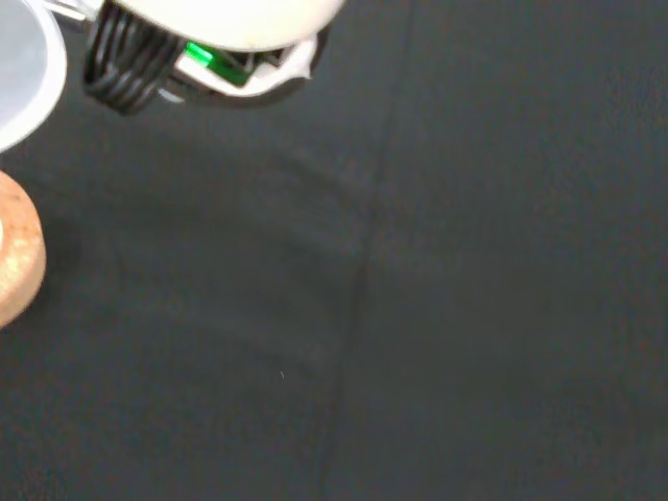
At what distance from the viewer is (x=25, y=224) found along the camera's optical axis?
10.77 inches

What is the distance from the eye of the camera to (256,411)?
1.013ft

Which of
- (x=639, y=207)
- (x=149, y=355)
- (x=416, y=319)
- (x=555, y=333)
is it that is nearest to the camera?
(x=149, y=355)

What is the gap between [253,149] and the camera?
0.367 metres

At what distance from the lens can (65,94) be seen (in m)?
0.341

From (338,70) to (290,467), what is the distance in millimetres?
246

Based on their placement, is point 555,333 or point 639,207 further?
point 639,207

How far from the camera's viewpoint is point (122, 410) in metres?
0.289

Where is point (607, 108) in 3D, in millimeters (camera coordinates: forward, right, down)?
(485, 204, -108)

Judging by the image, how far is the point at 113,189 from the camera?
0.329 meters

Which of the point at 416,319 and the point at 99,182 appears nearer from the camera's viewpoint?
the point at 99,182

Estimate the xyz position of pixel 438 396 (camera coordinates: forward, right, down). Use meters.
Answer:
(0.344, 0.055, 0.078)

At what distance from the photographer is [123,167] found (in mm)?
336

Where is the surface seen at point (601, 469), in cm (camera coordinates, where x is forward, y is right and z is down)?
(36.1, 14.8, 12.2)

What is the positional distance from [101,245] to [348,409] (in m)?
0.147

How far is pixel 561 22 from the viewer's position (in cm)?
50.8

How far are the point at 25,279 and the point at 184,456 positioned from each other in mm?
104

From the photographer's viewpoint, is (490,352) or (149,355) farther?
(490,352)

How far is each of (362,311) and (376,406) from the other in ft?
0.168

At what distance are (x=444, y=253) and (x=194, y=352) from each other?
6.27 inches

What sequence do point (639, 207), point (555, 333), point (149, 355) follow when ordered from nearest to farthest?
point (149, 355) → point (555, 333) → point (639, 207)

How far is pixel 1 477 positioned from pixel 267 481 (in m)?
0.112

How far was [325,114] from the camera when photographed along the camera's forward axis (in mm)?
394
